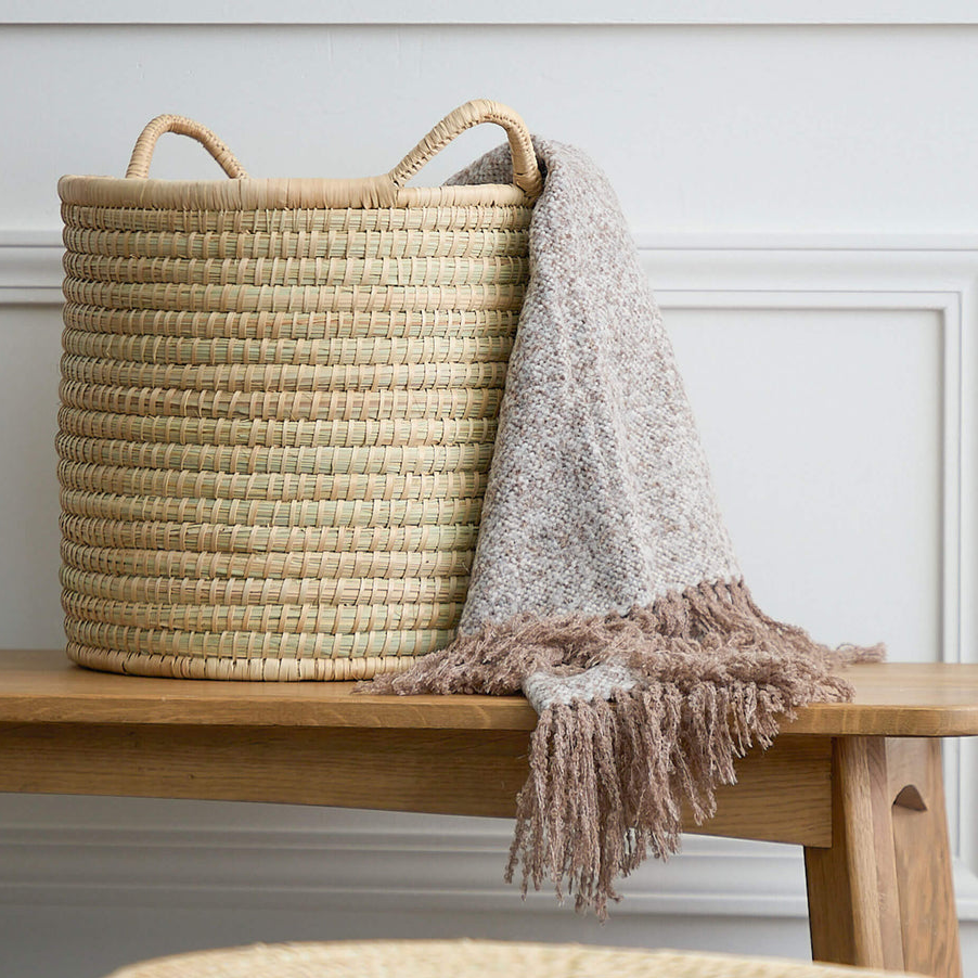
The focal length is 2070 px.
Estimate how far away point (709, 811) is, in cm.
158.9
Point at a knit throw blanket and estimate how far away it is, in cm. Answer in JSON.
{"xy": [610, 568], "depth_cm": 170.4}
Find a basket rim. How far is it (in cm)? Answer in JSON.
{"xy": [279, 193], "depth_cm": 171.5}
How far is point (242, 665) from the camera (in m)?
1.751
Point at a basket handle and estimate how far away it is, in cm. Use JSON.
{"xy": [470, 120], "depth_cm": 173.6}
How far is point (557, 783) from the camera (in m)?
1.554
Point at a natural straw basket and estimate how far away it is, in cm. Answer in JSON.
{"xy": [282, 409], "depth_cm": 172.9}
